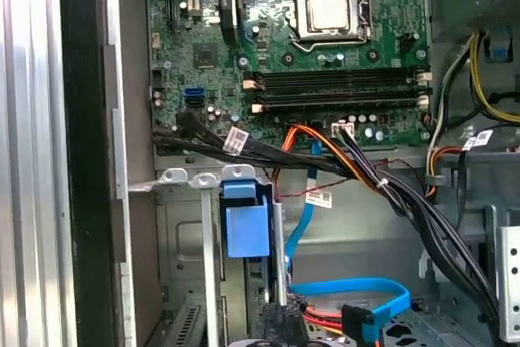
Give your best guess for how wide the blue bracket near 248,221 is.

0.9 inches

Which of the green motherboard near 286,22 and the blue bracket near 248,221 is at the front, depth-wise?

The blue bracket.

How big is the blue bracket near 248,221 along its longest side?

Roughly 1.6 inches.

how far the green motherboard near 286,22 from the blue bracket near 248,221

The distance is about 8.3 inches.

